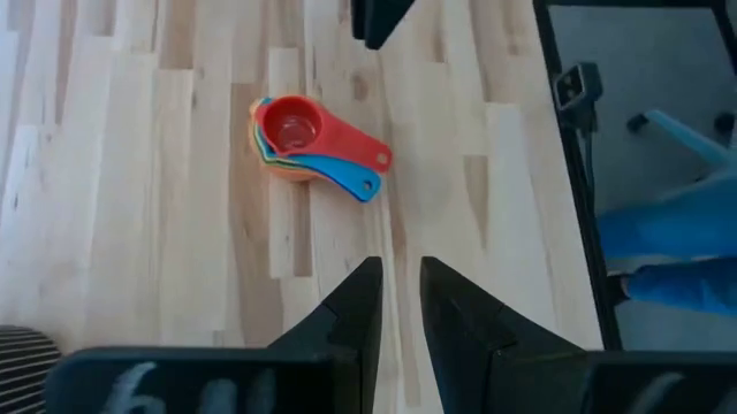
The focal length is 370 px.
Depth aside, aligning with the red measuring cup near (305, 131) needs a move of 0.08 m to the left and 0.00 m up.
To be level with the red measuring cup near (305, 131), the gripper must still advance 0.29 m.
